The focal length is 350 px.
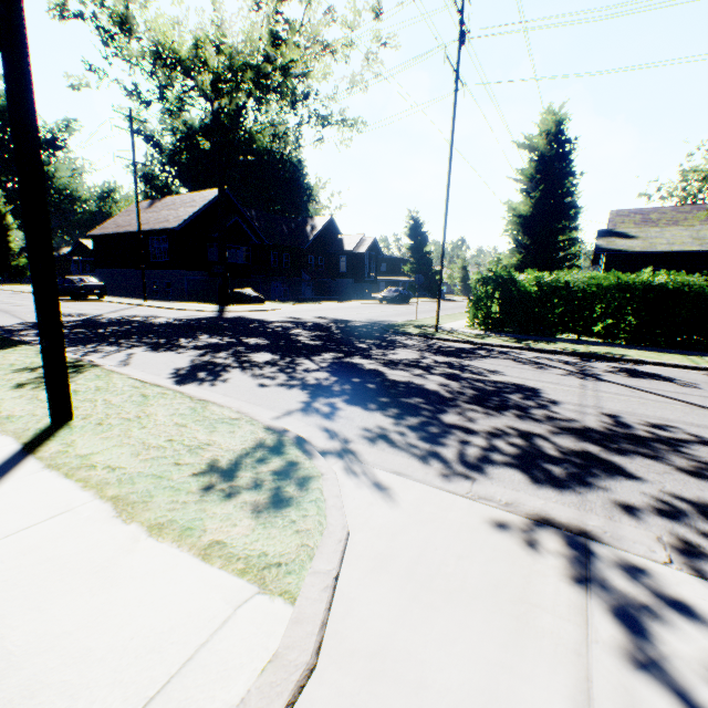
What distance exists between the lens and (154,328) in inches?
503

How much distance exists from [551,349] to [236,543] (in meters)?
10.8

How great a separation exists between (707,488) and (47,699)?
4942 mm

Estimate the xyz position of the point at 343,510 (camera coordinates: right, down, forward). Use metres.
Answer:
(-0.08, 1.19, 2.69)

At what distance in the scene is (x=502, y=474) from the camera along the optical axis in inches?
136

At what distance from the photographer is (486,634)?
1.82 meters

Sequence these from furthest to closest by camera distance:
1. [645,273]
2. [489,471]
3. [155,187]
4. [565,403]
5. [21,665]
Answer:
[155,187], [645,273], [565,403], [489,471], [21,665]

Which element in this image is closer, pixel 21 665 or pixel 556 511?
pixel 21 665

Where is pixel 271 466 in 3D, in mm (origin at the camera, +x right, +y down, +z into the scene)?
(-768, 1047, 3301)

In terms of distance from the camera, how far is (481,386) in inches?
259

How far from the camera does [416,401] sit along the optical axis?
5605mm

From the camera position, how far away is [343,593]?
79.6 inches

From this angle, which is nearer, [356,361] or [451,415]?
[451,415]

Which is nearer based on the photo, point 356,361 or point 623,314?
point 356,361

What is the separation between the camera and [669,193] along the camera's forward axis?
2254 inches

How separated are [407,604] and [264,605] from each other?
778 mm

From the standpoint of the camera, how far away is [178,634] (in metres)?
1.71

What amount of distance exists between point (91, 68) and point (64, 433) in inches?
956

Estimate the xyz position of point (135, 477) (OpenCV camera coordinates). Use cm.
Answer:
(-188, 106, 304)

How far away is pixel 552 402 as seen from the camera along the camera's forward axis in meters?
5.81

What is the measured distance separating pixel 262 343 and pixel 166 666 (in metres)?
9.14

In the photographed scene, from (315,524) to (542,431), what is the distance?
11.1 feet

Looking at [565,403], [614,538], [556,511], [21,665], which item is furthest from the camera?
[565,403]
